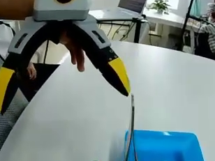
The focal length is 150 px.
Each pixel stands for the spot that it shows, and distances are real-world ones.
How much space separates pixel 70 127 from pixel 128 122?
0.400 ft

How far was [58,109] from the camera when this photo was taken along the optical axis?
321 mm

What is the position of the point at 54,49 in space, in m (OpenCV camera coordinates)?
(-1.018, -0.606, 2.632)

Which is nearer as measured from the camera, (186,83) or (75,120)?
(75,120)

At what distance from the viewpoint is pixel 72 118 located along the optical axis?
300 mm

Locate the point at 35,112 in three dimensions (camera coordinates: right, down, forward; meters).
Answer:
(-0.169, 0.068, 0.309)

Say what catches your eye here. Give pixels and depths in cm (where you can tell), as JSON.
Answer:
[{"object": "container", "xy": [177, 159], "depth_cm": 21.4}, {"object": "tweezers", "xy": [133, 131]}]

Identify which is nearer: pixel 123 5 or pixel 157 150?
pixel 157 150

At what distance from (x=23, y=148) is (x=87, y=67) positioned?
1.070 feet

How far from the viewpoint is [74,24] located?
0.196 metres

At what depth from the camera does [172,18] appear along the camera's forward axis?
2.177 metres

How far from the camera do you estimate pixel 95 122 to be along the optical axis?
295mm

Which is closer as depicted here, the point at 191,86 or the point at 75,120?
the point at 75,120

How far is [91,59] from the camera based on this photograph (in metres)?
0.200

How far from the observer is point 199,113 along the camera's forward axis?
0.319m

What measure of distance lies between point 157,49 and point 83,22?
1.825 feet

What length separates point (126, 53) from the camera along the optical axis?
60.9cm

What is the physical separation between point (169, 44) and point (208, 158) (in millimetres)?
2714
